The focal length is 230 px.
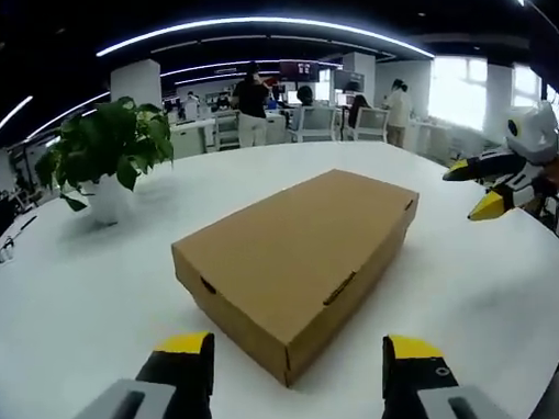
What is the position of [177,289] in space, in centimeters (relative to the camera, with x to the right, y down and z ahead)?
(-14.1, 10.4, 28.0)

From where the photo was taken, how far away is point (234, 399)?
150 millimetres

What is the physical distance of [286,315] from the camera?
13.6cm

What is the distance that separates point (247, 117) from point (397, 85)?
2.212 metres

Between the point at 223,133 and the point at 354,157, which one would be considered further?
the point at 223,133

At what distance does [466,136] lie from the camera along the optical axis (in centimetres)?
323.6

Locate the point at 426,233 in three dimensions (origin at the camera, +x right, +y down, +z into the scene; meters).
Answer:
(0.272, 0.039, 0.365)

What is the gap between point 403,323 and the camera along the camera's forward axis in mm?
209

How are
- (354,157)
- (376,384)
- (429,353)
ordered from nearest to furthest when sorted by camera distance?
1. (429,353)
2. (376,384)
3. (354,157)

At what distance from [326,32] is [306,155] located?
4667mm

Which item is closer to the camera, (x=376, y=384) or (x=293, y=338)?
(x=293, y=338)

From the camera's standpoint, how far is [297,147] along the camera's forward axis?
3.278 feet

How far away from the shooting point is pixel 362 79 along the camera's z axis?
3.179 m

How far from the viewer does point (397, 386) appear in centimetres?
5.7

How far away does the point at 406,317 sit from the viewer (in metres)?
0.214

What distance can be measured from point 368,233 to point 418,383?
17.0 cm

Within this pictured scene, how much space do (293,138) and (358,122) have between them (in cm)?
87.0

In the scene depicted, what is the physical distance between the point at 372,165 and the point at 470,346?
2.245ft

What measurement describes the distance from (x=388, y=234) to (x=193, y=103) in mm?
5543

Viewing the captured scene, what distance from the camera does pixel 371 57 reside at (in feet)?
15.587

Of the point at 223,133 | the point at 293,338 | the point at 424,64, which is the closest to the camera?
the point at 293,338

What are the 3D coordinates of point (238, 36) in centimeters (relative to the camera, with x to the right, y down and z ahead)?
(-93.7, -365.9, 382.5)

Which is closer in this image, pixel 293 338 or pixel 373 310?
pixel 293 338
